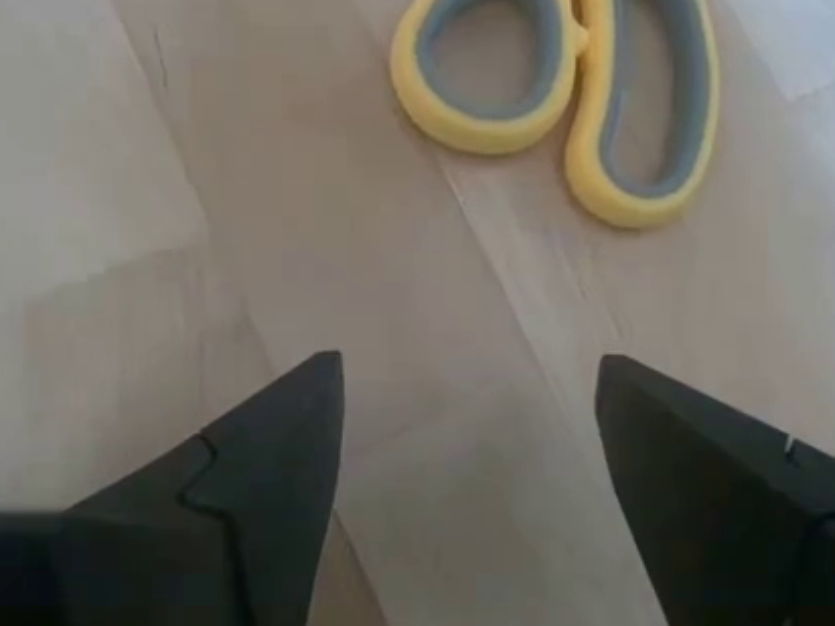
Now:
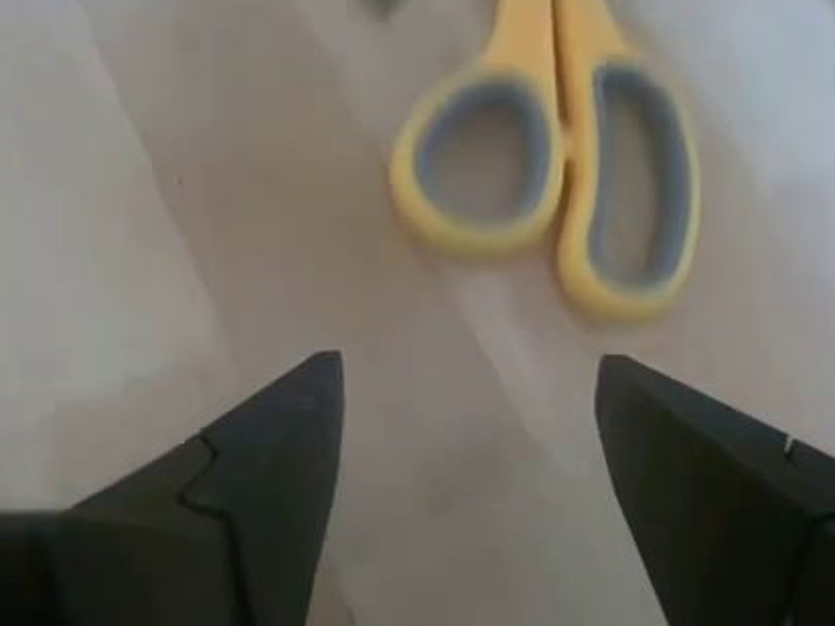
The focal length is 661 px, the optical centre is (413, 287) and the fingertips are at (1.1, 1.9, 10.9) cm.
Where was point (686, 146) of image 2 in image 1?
[706, 48]
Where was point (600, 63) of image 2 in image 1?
out of view
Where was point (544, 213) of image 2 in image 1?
[553, 111]
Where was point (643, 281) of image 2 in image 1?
[656, 184]
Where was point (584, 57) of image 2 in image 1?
out of view
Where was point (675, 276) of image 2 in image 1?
[689, 182]
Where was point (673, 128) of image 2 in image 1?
[693, 28]
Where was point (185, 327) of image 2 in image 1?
[170, 217]
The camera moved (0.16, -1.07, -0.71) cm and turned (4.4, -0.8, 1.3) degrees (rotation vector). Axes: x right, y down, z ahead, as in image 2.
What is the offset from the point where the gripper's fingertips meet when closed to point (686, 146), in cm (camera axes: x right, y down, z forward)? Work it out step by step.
In image 1: (706, 48)
Lens distortion: small
Corrected for the turn = (706, 48) rotated by (-4.4, 0.8, -1.3) degrees = (705, 96)
Shift in y = 96 - 146 = -50 px
Pixels from centre = 96 - 287 = -191 px
Depth = (focal length × move down - pixels from centre × move ahead) / shift = (661 × (-1.07) - (-191) × (-0.71)) / (-50) = (-707.27 - 135.61) / (-50) = -842.88 / (-50) = 16.9 cm
Right of the camera = (x - centre x) × depth / focal length = (686 - 413) × 16.9 / 661 = 7.0 cm
Down from the camera = (y - centre y) × depth / focal length = (146 - 287) × 16.9 / 661 = -3.6 cm
Offset = (right, down, depth) - fingertips = (7.0, -3.6, 16.9) - (1.1, 1.9, 10.9) = (5.9, -5.5, 6.0) cm
Would the fingertips close on that exact spot? no
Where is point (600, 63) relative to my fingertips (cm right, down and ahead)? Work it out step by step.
In image 1: out of view, so can't triangulate
Depth ≈ 16.5 cm
Right of the camera = (x - centre x) × depth / focal length = (600 - 413) × 16.5 / 661 = 4.7 cm
Down from the camera = (y - centre y) × depth / focal length = (63 - 287) × 16.5 / 661 = -5.6 cm
Offset = (right, down, depth) - fingertips = (4.7, -5.6, 16.5) - (1.1, 1.9, 10.9) = (3.6, -7.5, 5.6) cm
Would the fingertips close on that exact spot? no
